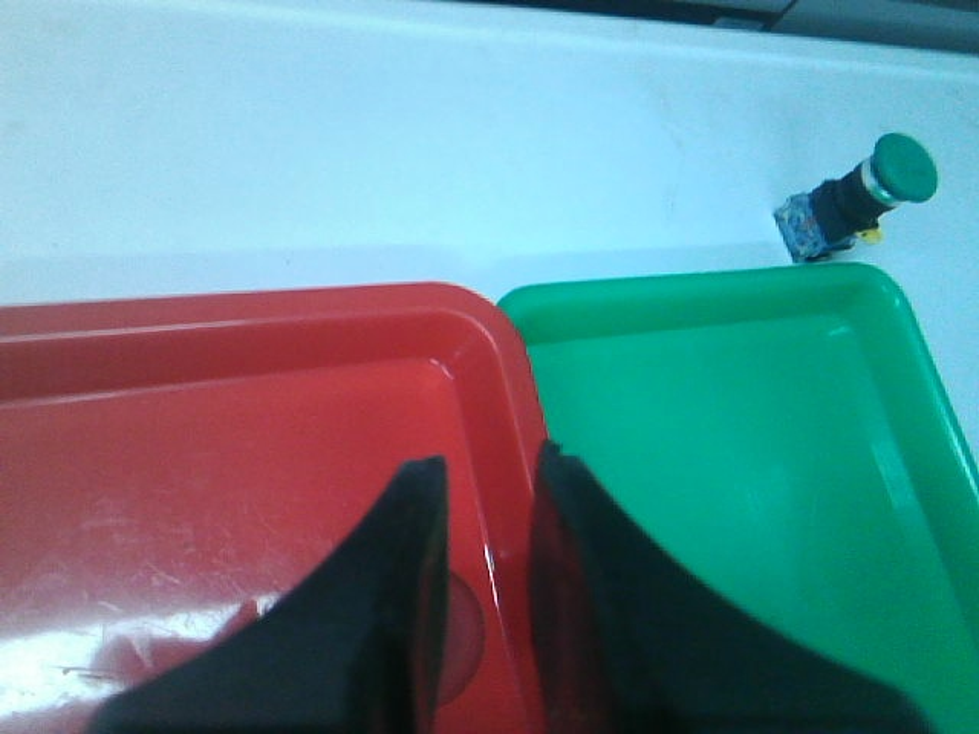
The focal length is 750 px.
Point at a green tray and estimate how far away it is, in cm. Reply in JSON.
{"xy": [762, 412], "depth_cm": 38.4}
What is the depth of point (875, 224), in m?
0.40
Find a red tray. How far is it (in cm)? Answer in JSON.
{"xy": [195, 444], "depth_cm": 28.2}
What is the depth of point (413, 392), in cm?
31.8
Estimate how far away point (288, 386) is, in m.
0.30
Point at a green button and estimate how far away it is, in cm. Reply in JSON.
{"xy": [903, 164], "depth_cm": 37.4}
